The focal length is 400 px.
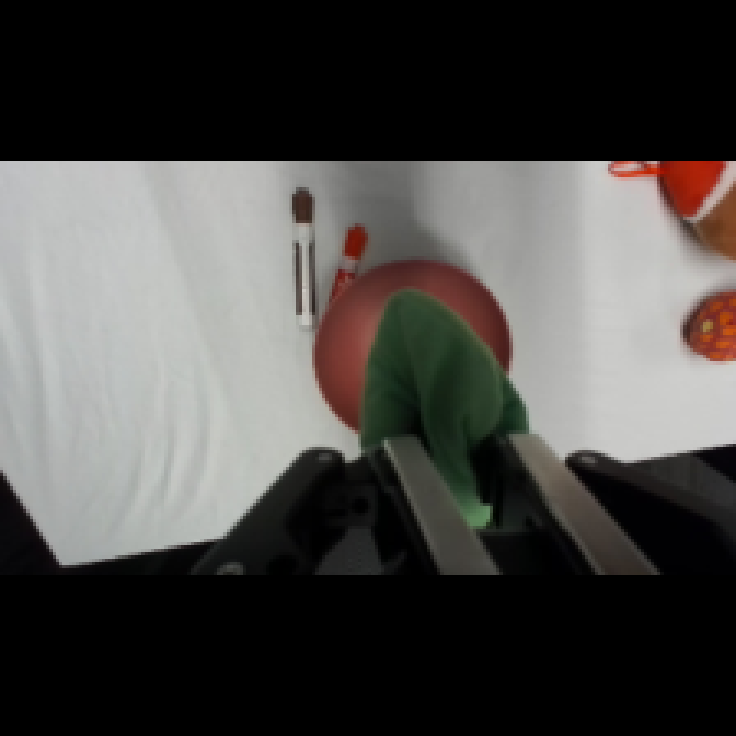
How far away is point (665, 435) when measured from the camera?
1.456 ft

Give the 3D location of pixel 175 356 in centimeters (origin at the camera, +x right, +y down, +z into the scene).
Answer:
(-20.1, -1.7, 41.3)

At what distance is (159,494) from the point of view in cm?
47.2

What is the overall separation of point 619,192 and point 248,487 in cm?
48.7

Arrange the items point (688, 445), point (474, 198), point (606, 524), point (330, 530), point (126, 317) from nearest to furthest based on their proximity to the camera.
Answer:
point (606, 524), point (330, 530), point (474, 198), point (126, 317), point (688, 445)

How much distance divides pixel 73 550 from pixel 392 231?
21.55 inches

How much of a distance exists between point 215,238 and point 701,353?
0.47 meters

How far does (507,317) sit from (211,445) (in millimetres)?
349

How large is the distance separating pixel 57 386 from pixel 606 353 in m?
0.58

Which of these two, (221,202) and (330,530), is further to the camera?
(221,202)

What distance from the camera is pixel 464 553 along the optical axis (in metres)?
0.07

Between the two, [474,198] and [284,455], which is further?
[284,455]

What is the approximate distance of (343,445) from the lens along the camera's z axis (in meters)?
0.45

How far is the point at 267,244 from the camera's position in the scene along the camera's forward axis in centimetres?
37.4

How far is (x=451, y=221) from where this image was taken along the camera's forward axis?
1.200 ft

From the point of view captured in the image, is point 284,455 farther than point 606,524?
Yes

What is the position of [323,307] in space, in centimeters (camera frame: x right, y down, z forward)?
(-4.5, -6.5, 39.1)

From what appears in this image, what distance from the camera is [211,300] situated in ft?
1.29

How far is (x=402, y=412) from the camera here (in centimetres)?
13.0

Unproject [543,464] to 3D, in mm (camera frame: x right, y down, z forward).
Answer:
(43, 23, 99)

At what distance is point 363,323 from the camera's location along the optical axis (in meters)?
0.38

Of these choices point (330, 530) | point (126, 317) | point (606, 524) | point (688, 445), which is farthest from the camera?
point (688, 445)

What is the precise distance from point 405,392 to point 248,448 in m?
0.36
